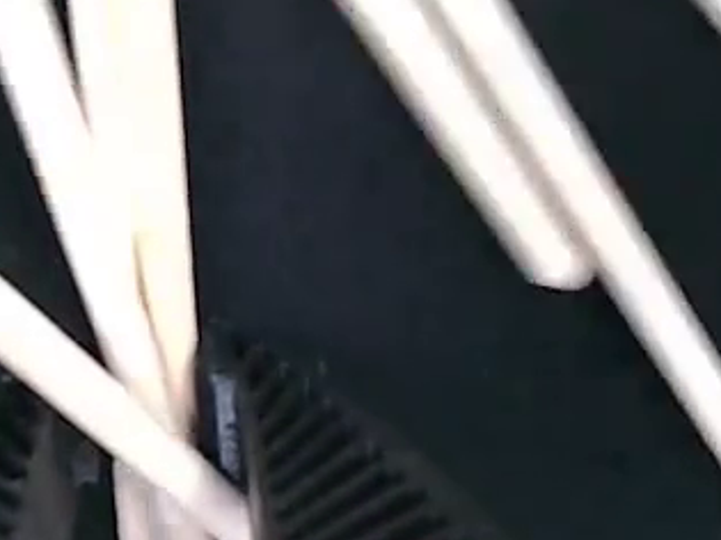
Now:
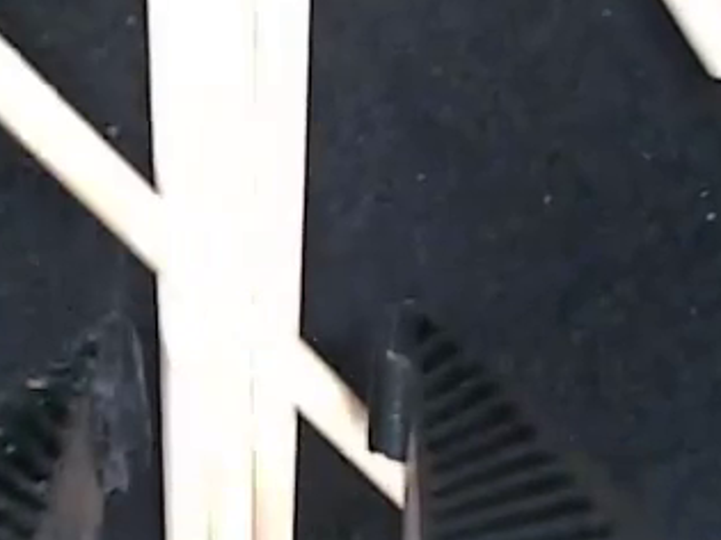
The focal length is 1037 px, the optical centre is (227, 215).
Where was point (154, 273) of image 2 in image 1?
out of view
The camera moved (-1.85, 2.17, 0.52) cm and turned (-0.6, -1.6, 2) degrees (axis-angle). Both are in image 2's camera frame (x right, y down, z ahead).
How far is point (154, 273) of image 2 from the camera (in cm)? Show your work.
Match in image 1: out of view, so can't triangulate
Estimated depth ≈ 12.3 cm
